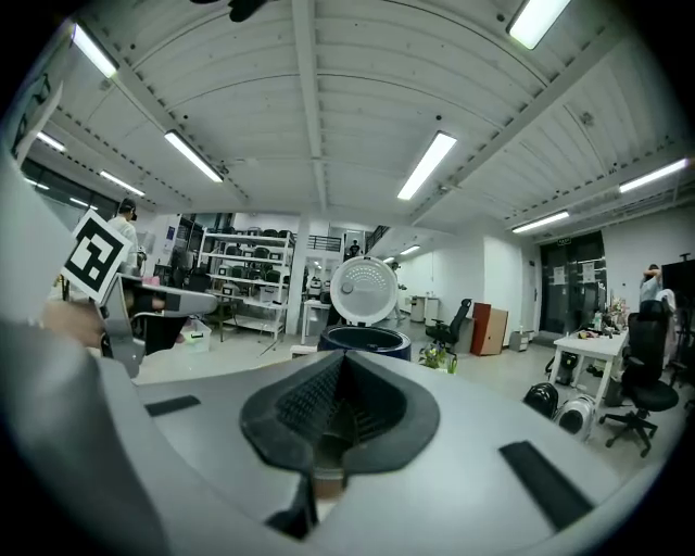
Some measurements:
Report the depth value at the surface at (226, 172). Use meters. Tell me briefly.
Looks like 1.8 meters.
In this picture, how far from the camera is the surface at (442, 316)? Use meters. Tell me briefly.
Roughly 3.7 meters from the viewpoint.
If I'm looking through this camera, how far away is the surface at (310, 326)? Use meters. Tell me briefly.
Estimated at 3.4 meters.
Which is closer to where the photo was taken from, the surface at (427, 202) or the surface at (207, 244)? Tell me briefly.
Going with the surface at (427, 202).
